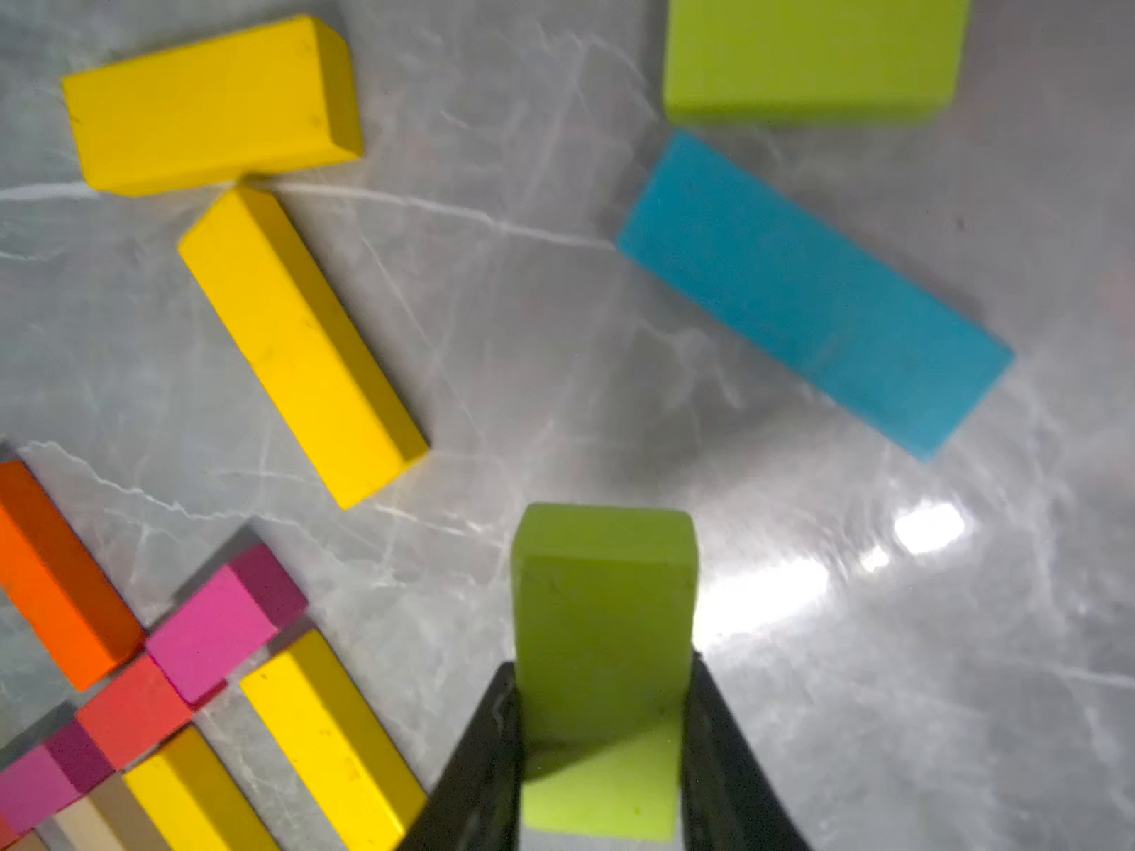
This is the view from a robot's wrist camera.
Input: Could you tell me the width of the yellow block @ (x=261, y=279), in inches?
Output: From the image, the width of the yellow block @ (x=261, y=279) is estimated at 1.3 in.
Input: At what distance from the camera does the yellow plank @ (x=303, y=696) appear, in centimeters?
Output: Measured from the camera, the yellow plank @ (x=303, y=696) is 17.2 cm away.
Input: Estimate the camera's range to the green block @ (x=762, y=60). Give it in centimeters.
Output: The range from the camera to the green block @ (x=762, y=60) is 10.6 cm.
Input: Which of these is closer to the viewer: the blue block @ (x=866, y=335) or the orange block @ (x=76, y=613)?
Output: Between the blue block @ (x=866, y=335) and the orange block @ (x=76, y=613), the lens is nearest to the blue block.
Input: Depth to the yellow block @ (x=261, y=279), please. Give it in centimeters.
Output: From the lens, the yellow block @ (x=261, y=279) is about 14.1 cm away.
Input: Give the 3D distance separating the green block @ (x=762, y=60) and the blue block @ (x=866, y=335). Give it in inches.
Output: Measured in 3D, the distance from the green block @ (x=762, y=60) to the blue block @ (x=866, y=335) is 2.4 in.
